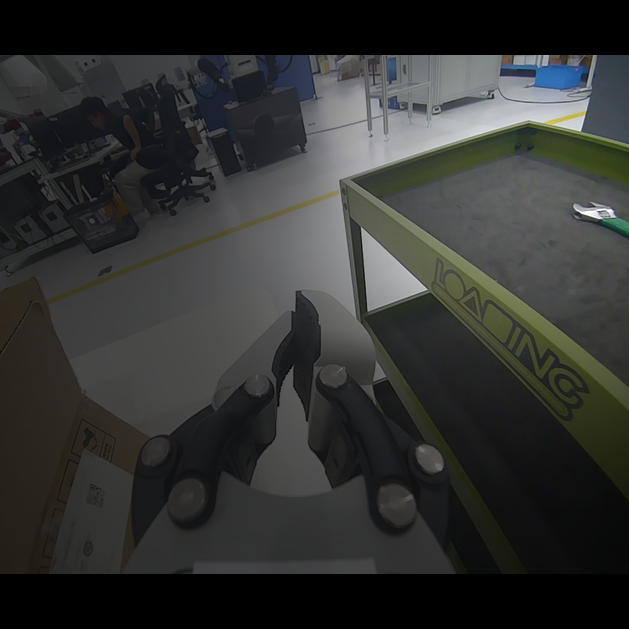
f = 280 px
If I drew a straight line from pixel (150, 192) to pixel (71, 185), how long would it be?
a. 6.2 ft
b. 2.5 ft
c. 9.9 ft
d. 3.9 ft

b.

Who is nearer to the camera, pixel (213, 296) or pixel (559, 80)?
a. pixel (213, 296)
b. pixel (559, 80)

a.

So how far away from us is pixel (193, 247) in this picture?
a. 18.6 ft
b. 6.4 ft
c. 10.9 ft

b.

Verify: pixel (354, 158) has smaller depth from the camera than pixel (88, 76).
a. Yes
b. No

a.

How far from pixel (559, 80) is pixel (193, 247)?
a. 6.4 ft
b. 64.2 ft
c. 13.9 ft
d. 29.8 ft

c.

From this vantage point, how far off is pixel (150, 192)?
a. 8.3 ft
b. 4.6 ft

a.

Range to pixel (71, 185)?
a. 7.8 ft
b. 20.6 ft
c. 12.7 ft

a.

